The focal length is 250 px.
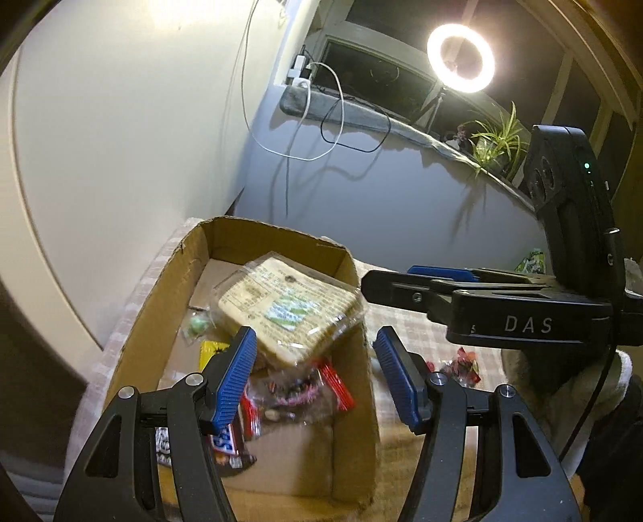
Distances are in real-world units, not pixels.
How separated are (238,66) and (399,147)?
47.2cm

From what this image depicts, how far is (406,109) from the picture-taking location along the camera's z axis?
1.122 meters

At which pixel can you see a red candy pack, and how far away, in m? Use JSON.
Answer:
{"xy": [461, 366], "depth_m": 0.234}

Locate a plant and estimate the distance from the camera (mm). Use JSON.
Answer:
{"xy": [498, 140], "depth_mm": 561}

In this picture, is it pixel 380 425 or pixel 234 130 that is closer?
pixel 380 425

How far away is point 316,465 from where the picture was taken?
0.150 m

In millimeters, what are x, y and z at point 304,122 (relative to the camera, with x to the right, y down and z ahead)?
(-34, -378, 569)

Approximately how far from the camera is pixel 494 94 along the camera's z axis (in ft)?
3.042

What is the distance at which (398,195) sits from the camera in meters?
0.696

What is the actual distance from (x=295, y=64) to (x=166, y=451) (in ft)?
2.958

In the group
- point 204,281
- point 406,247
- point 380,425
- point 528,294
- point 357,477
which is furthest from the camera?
point 406,247

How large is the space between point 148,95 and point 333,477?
14.13 inches

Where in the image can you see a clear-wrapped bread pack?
(289, 304)

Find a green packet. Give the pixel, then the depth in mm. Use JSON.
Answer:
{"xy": [530, 259], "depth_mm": 756}

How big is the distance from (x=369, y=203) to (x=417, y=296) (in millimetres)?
651

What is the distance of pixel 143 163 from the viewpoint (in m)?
0.184

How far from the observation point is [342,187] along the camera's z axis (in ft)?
2.273

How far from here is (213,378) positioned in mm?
76

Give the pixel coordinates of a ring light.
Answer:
(460, 58)

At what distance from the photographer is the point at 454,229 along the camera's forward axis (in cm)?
75.3

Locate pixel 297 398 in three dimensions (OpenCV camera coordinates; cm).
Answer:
(-1.4, 9.6, 16.4)

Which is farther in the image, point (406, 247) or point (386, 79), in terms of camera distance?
point (386, 79)

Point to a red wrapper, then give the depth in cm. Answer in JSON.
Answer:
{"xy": [335, 387], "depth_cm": 18.1}
